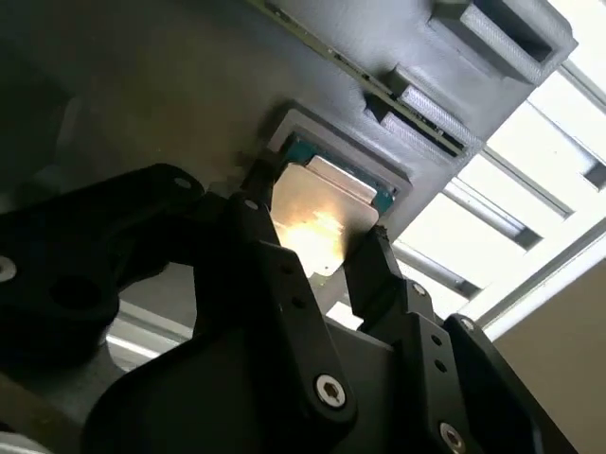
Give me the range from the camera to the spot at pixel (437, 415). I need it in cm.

Approximately 6.9 cm

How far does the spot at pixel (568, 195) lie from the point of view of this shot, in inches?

Approximately 6.8 in

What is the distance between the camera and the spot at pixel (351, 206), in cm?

Approximately 14.0 cm

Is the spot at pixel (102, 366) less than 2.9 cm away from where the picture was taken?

No

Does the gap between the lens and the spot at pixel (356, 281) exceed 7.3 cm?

Yes

